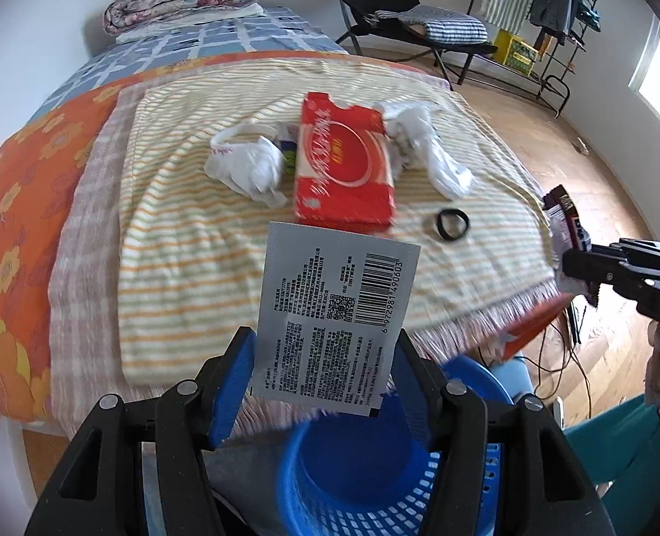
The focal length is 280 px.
Give me the depth of the white packet near <331, 312>. Use centimeters.
Answer: 11
Report the depth value at point <347, 274>. Use centimeters.
Answer: 11
Tell me which of point <368, 277> and the red box near <341, 167> sits nearer to the lens.
Answer: point <368, 277>
The blue basket near <363, 497> farther than the striped blanket near <172, 258> by, in centimeters?
Answer: 14
Give the depth of point <499, 385> relative to the camera. Use centimeters.
Answer: 24
Between point <294, 221> and point <537, 183>, which is nearer the lens?
Answer: point <294, 221>
